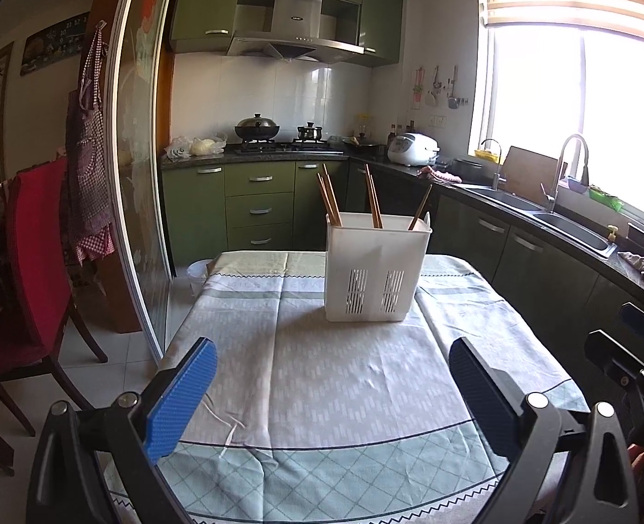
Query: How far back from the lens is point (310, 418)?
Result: about 27.8 cm
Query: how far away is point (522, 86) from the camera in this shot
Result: about 114.9 cm
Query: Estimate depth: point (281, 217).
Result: about 192.1 cm
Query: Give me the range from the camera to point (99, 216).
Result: about 87.2 cm
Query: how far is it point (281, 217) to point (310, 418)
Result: about 173.2 cm
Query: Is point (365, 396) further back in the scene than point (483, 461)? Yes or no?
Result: yes
